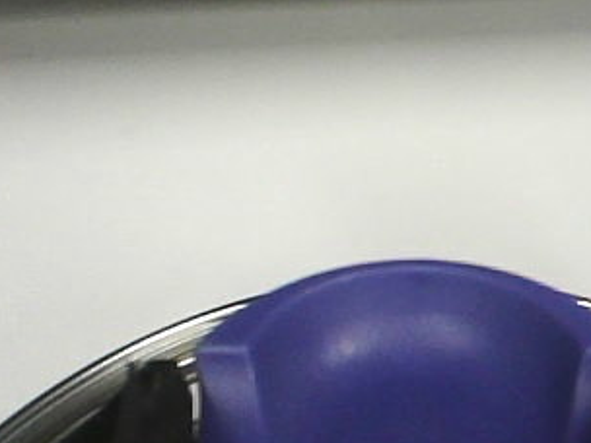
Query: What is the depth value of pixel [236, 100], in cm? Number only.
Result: 39.0
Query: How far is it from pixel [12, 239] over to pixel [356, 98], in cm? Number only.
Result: 14.8
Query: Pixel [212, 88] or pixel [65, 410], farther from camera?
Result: pixel [212, 88]
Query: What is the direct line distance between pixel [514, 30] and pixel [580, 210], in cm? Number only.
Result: 9.3
